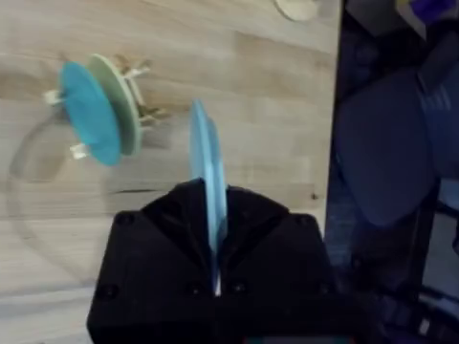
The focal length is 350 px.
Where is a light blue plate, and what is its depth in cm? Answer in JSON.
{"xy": [87, 105], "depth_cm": 36.2}
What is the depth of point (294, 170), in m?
0.577
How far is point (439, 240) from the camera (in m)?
2.110
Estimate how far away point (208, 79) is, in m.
0.497
